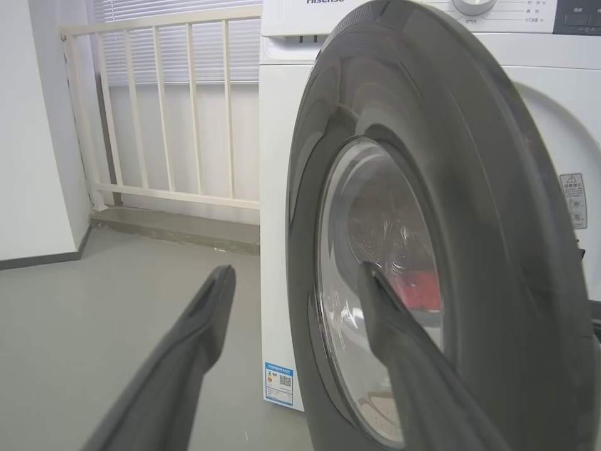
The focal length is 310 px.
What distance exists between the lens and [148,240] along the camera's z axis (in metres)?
1.68

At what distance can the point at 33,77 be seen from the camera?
1203mm

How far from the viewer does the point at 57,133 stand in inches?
53.15

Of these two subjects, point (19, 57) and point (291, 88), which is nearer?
point (291, 88)

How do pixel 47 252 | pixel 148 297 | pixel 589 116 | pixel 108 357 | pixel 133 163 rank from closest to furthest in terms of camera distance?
pixel 589 116, pixel 108 357, pixel 148 297, pixel 47 252, pixel 133 163

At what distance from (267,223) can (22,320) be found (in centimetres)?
101.4

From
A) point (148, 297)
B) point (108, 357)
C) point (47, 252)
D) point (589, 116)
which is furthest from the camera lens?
point (47, 252)

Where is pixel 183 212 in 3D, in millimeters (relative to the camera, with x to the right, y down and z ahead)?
(-673, -76, 1792)

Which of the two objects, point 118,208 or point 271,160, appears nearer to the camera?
point 271,160

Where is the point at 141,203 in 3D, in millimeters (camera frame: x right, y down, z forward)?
(-960, -129, 1868)

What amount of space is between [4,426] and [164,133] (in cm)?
127.9

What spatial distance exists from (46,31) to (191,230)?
40.80 inches

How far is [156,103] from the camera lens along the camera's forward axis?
4.971ft

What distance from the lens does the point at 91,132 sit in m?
1.68

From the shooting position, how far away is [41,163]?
4.262 ft

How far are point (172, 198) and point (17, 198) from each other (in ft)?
2.11

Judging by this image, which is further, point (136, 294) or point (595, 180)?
point (136, 294)

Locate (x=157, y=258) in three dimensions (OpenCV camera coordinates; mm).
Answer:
(-676, 157, 1456)

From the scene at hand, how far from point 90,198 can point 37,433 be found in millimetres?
1448

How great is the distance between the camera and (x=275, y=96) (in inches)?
18.81

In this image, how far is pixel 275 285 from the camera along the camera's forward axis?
573 mm

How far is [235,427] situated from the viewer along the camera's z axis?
0.64 meters

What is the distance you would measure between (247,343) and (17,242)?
3.986ft
